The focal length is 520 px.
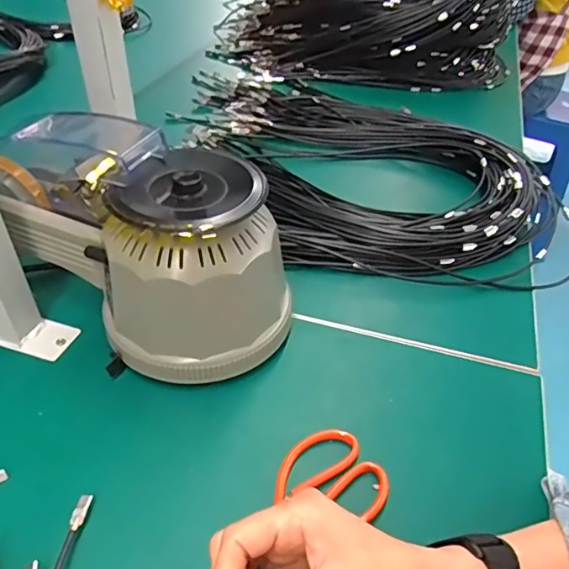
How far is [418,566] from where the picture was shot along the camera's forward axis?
0.801 feet

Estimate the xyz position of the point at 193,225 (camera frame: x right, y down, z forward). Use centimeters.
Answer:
(-6.1, -4.0, 36.3)

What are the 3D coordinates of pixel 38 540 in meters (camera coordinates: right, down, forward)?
(-0.155, 0.162, 0.337)

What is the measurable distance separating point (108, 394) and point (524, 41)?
4.853 ft

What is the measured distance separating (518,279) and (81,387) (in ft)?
1.450

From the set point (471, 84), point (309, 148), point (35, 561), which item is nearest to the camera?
point (35, 561)

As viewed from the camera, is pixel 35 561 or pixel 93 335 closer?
pixel 35 561

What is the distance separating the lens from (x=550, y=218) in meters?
0.606

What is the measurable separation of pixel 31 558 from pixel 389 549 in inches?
8.89

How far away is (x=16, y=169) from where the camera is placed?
0.473 metres

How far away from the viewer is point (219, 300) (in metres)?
0.426

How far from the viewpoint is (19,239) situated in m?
0.462

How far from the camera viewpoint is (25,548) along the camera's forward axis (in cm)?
33.3

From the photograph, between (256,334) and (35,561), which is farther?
(256,334)

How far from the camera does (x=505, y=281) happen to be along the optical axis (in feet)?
1.783

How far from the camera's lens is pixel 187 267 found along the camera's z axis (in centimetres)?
37.9

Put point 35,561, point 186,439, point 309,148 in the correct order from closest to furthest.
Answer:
1. point 35,561
2. point 186,439
3. point 309,148

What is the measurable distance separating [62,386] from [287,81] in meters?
0.718

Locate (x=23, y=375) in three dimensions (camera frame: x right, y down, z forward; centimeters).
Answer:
(-21.3, 7.5, 44.2)

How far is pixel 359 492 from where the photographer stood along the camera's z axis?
0.374m

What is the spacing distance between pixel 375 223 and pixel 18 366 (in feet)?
1.239

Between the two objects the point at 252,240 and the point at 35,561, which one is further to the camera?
the point at 252,240

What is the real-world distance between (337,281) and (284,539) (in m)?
0.329
